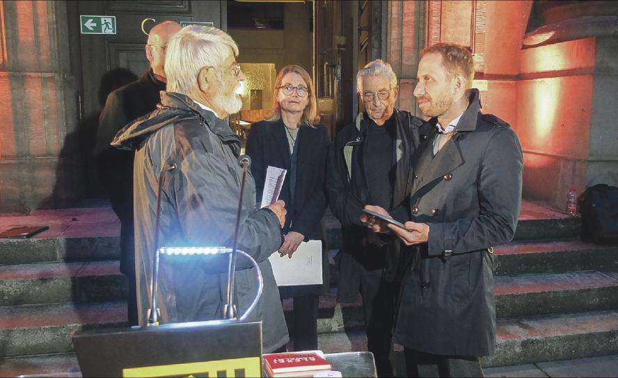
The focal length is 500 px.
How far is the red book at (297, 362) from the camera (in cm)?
167.6
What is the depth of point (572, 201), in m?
5.46
